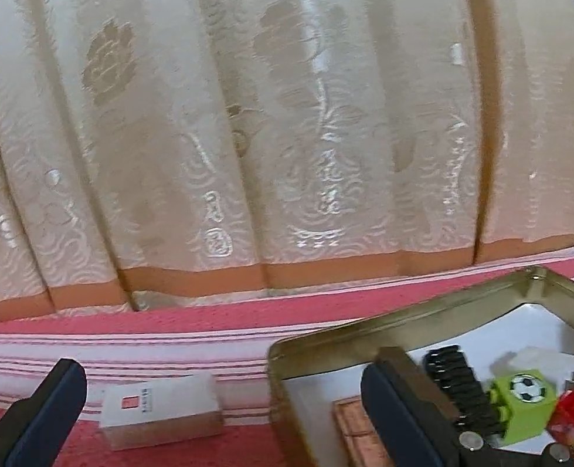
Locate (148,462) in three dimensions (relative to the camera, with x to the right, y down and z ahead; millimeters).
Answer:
(-79, 138, 173)

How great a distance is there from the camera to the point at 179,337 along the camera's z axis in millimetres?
309

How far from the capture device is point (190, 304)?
37.1 cm

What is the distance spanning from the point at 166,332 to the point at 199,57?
25.6 cm

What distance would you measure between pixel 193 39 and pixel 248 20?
5.8cm

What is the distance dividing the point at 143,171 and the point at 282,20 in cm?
19.9

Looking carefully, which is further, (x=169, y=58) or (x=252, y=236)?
(x=252, y=236)

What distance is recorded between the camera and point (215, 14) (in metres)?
0.299

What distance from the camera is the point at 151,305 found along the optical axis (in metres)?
0.387

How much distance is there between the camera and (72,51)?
0.297 m

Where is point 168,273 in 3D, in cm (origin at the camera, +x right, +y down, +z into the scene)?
(-12.6, 4.3, 36.8)

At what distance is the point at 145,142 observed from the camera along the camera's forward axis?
315 millimetres

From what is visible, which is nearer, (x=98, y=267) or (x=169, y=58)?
(x=169, y=58)

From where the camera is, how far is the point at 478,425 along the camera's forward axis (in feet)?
0.463

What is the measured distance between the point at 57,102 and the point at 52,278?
0.611 ft

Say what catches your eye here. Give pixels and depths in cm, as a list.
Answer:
- open tin (342, 336): 23.2 cm
- white box (161, 410): 18.7 cm

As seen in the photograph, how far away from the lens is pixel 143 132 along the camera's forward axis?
0.311 metres

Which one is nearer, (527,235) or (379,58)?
(379,58)
